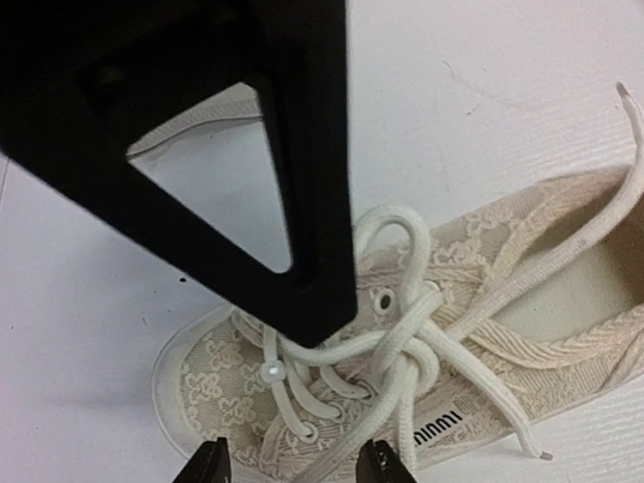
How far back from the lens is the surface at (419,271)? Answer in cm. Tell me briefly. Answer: Seen from the camera, the surface at (419,271) lies at a depth of 11.4 cm.
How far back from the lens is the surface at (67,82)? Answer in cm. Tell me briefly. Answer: Seen from the camera, the surface at (67,82) lies at a depth of 4.5 cm.
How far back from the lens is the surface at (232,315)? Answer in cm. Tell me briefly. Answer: Seen from the camera, the surface at (232,315) lies at a depth of 16.8 cm.
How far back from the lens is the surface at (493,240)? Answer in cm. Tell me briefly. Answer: Seen from the camera, the surface at (493,240) lies at a depth of 11.2 cm.
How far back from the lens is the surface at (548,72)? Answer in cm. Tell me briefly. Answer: Seen from the camera, the surface at (548,72) lies at a depth of 18.3 cm.
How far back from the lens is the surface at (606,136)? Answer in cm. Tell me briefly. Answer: Seen from the camera, the surface at (606,136) lies at a depth of 16.3 cm.
